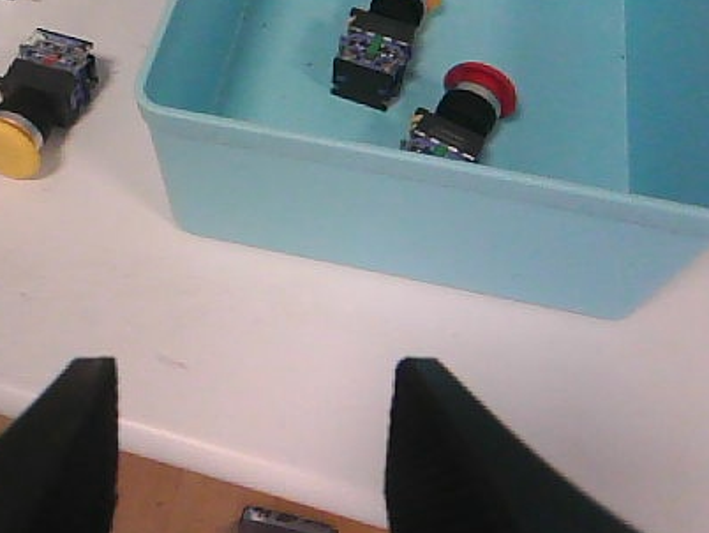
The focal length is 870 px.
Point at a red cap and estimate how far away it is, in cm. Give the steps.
Pixel: (478, 73)
Edge pixels: (451, 68), (515, 101)
Apparent size = √((515 - 451)² + (101 - 68)²) = 72 px
Physical size ≈ 3.7 cm
Distance from the camera = focal length · physical size / apparent size = 870 · 3.7 / 72 = 44.7 cm
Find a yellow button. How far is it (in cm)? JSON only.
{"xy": [0, 143], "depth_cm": 42.2}
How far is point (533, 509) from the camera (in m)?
0.08
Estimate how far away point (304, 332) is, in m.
0.40
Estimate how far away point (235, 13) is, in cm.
48.5
